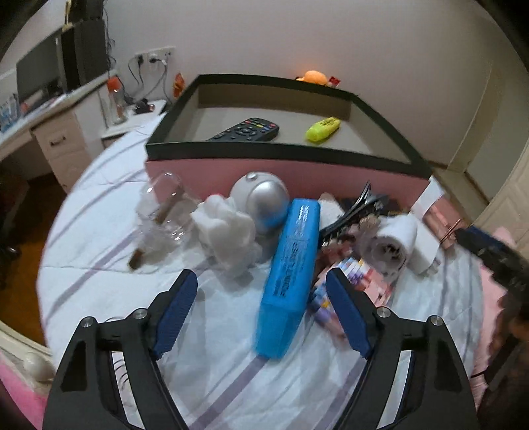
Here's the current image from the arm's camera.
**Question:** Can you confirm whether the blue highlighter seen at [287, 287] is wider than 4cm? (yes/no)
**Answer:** No

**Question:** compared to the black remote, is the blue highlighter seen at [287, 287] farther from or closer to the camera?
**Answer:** Closer

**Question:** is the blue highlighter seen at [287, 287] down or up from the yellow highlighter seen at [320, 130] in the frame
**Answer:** Down

